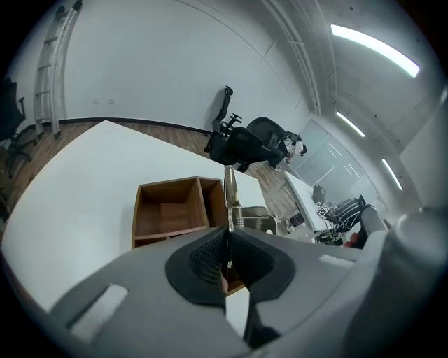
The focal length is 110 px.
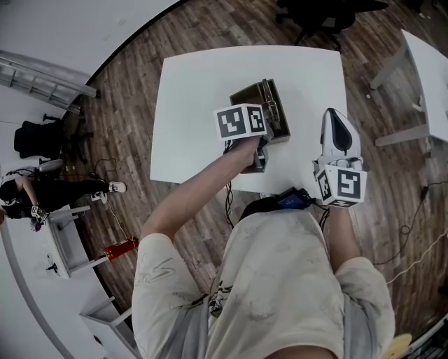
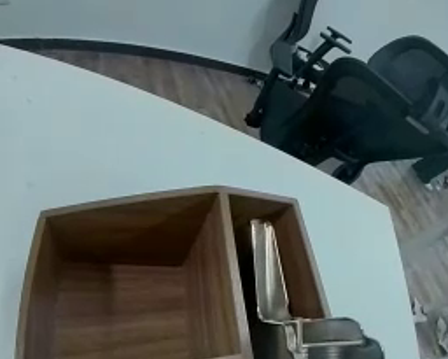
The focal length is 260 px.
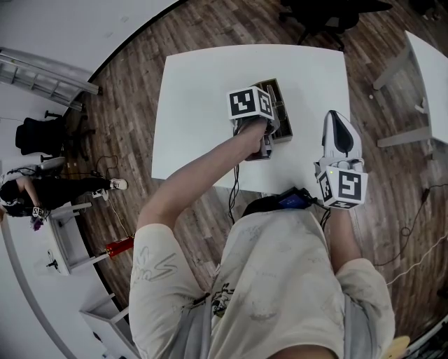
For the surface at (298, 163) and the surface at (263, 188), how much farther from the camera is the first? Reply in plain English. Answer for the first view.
The gap is 6.30 m.
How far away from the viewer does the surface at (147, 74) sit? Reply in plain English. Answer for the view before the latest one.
4.64 m.
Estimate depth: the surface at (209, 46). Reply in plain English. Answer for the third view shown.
I'd estimate 5.40 m.
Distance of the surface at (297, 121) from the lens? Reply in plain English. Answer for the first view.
That's 9.07 m.
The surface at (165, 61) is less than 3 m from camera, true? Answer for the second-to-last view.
No.
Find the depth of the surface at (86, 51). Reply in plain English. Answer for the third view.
About 4.65 m.
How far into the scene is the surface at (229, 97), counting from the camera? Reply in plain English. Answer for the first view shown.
Depth: 4.36 m.
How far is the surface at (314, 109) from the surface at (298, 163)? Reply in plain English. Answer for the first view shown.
It's about 6.47 m.
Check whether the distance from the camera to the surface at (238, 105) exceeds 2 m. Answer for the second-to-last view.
Yes.
